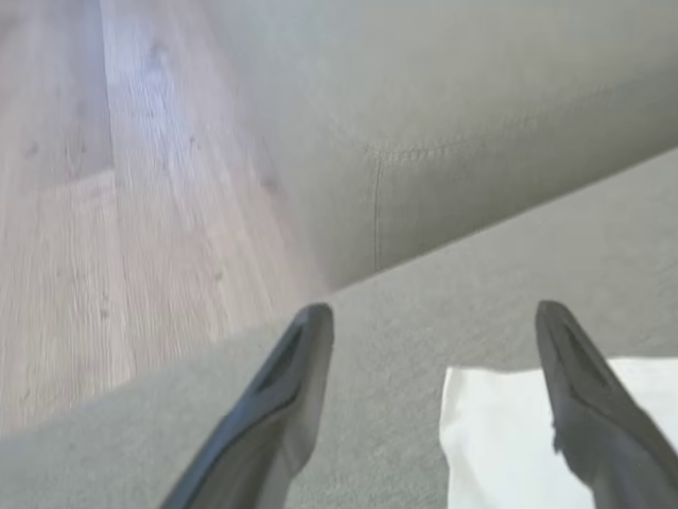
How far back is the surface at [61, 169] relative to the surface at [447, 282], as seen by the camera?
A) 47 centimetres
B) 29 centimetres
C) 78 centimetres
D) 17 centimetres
C
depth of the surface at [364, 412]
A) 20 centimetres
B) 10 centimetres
A
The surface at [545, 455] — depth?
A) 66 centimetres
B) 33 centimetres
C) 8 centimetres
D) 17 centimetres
D
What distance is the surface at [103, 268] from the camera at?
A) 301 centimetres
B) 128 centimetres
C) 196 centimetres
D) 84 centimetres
D
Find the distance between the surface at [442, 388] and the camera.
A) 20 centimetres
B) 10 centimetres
A
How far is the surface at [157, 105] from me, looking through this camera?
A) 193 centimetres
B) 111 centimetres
B
